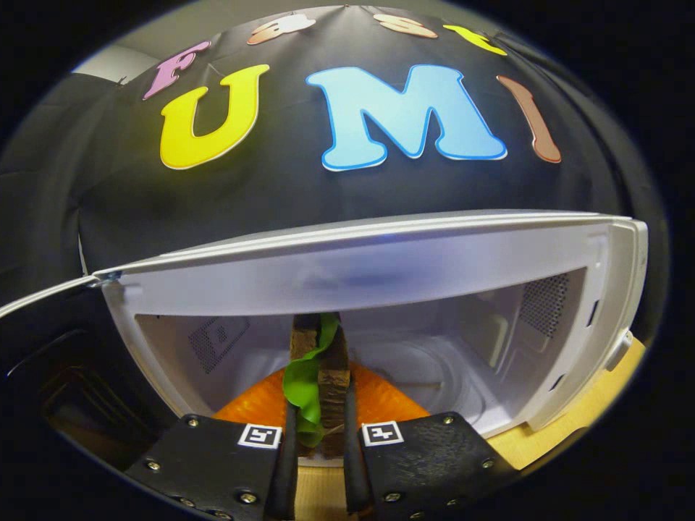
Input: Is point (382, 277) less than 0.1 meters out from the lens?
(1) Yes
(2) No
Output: 1
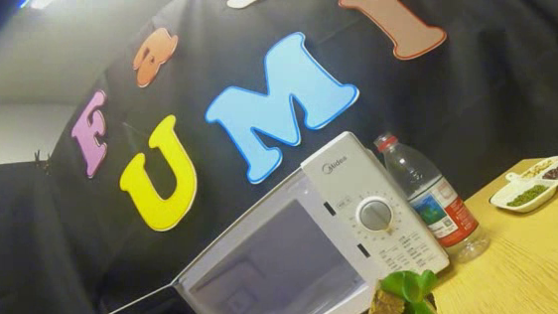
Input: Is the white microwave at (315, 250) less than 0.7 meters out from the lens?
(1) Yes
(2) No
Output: 1
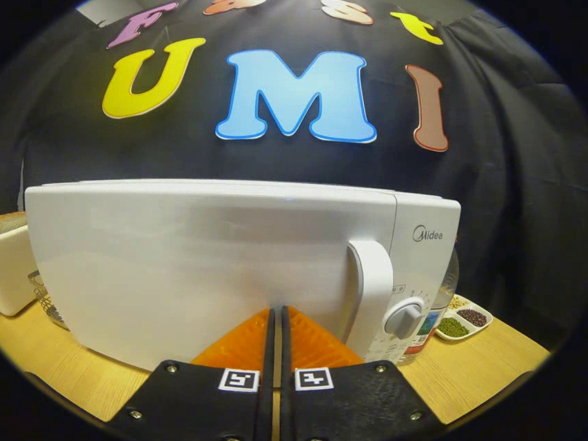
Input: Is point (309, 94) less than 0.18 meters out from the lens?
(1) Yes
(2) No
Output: 2
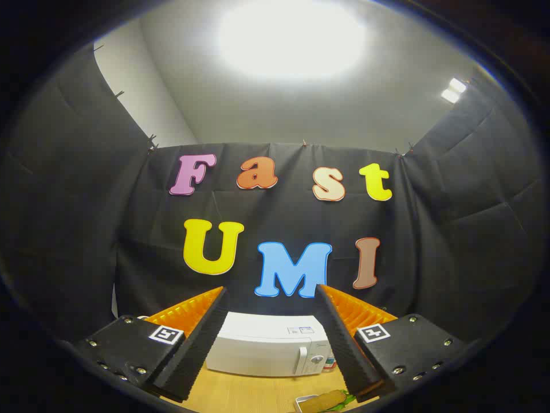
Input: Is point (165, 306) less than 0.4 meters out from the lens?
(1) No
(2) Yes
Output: 1
